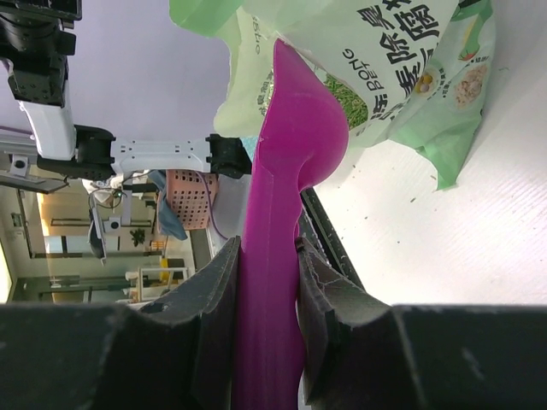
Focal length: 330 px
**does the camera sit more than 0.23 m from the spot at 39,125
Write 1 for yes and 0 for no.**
1

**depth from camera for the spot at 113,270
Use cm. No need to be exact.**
Approx. 515 cm.

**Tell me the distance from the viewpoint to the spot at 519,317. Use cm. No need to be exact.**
Approx. 3 cm.

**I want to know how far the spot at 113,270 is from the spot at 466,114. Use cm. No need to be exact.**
Approx. 563 cm.

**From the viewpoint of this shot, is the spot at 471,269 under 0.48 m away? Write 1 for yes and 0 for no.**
1

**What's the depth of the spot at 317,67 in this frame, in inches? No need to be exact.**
Approx. 8 in.

